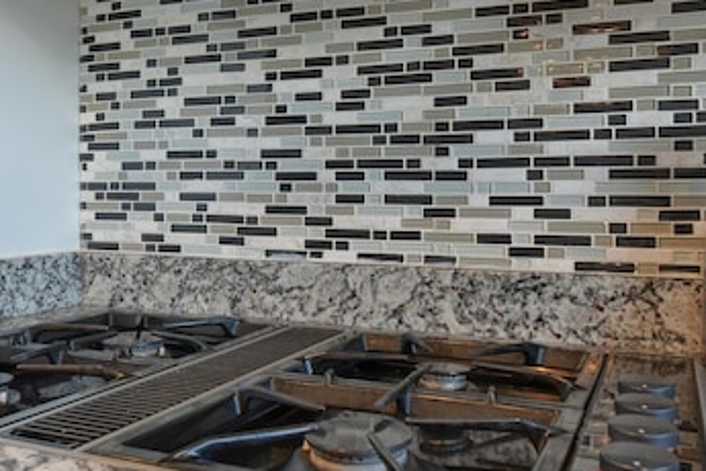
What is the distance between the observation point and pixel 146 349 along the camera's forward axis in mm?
1038

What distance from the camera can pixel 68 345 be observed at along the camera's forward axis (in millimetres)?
1059

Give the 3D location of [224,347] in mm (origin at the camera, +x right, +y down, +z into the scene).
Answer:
(-185, 158, 1063)

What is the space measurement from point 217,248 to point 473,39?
0.56 meters

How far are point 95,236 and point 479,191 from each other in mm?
745

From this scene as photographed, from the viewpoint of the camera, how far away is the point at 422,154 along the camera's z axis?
3.70 ft

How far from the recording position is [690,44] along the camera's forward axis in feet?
3.19

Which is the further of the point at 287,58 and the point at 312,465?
the point at 287,58

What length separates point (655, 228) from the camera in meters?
1.00

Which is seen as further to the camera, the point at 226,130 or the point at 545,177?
the point at 226,130

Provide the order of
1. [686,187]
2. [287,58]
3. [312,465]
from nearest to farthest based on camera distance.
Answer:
[312,465] → [686,187] → [287,58]

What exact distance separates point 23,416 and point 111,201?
694mm

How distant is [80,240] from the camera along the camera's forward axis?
1410 millimetres

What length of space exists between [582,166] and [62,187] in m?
0.92

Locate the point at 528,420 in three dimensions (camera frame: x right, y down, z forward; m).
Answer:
(0.17, 0.18, 0.74)

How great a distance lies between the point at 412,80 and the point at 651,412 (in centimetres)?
60

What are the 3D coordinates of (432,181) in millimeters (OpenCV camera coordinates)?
(121, -84, 1124)

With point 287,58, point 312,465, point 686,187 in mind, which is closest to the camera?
point 312,465

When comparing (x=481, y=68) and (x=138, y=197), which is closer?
(x=481, y=68)

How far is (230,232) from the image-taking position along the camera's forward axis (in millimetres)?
1277

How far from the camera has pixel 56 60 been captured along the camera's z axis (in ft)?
4.41

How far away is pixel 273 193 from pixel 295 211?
5cm

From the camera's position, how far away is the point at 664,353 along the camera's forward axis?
992 mm
